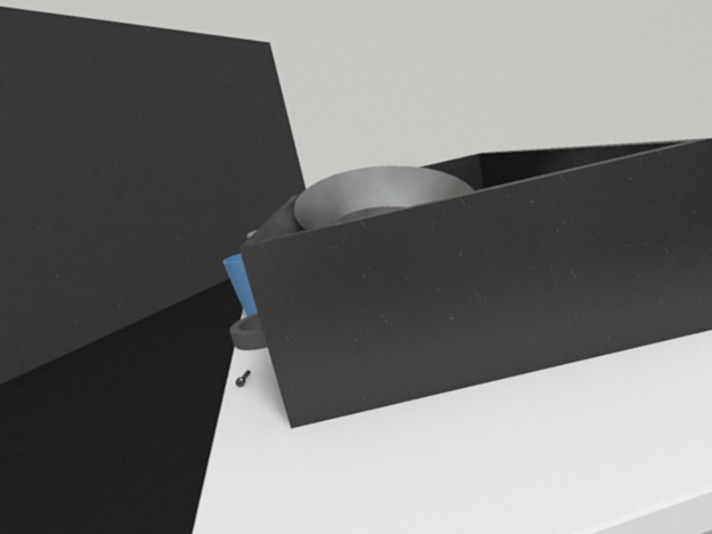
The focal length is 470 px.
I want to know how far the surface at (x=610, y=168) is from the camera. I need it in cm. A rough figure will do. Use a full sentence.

Judging by eye, the surface at (x=610, y=168) is 39 cm from the camera.

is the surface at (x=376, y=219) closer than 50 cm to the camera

yes

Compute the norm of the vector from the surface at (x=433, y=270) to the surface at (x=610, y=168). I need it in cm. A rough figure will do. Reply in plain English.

Straight-line distance, the surface at (x=433, y=270) to the surface at (x=610, y=168): 17 cm.

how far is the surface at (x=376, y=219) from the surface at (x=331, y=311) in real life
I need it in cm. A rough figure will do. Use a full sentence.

distance from the surface at (x=331, y=311) to the surface at (x=376, y=219) is roughly 9 cm

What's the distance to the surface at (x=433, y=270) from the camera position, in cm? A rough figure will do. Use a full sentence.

Measured from the camera, the surface at (x=433, y=270) is 40 cm away.

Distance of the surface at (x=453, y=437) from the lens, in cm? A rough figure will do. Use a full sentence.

Measured from the camera, the surface at (x=453, y=437) is 36 cm away.

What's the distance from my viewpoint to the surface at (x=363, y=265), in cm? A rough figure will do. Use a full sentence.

The surface at (x=363, y=265) has a depth from the camera of 39 cm.

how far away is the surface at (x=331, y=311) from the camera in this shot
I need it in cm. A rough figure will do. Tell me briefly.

The depth of the surface at (x=331, y=311) is 40 cm.

